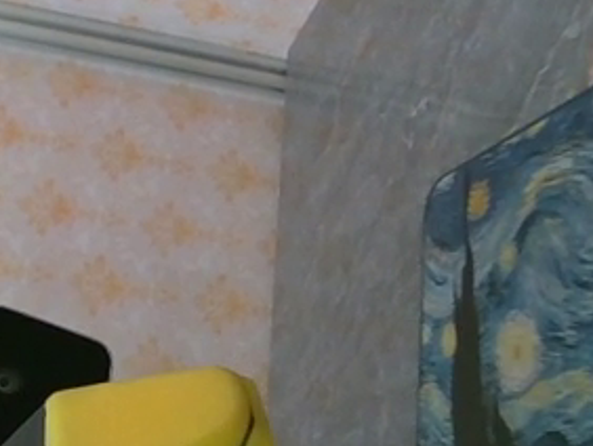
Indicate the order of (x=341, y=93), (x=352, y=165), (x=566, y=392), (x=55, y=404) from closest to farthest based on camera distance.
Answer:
(x=55, y=404), (x=566, y=392), (x=352, y=165), (x=341, y=93)

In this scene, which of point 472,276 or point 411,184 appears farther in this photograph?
point 411,184

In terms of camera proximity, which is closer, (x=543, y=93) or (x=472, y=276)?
(x=472, y=276)

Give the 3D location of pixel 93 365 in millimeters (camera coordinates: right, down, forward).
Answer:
(-59, 42, 237)

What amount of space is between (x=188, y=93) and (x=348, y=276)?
0.377 meters

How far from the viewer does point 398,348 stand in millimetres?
493

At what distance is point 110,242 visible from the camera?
2.640 ft

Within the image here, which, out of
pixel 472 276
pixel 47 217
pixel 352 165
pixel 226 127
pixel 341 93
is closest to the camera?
pixel 472 276

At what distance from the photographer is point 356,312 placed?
56.2 cm

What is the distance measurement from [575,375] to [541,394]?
0.049 feet

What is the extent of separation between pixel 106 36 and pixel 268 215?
0.837ft

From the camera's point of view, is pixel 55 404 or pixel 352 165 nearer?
pixel 55 404

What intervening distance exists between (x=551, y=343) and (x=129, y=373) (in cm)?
59.6

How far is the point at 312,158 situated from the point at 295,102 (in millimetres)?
104

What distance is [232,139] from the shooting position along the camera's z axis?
2.901 ft

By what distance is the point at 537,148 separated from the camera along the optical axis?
0.249 meters

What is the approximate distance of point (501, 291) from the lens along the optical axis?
0.840ft

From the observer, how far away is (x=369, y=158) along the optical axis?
0.586 metres

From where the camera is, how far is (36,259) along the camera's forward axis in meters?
0.775

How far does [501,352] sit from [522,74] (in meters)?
0.199

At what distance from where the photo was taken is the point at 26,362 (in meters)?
0.222

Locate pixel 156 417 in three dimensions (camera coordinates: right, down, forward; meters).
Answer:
(-0.025, 0.034, 0.145)

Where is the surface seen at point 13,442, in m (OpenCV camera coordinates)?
(-0.058, 0.045, 0.164)
